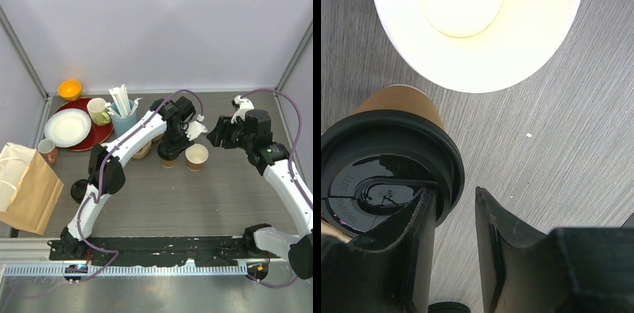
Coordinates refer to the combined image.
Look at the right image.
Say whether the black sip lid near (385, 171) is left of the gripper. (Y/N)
Y
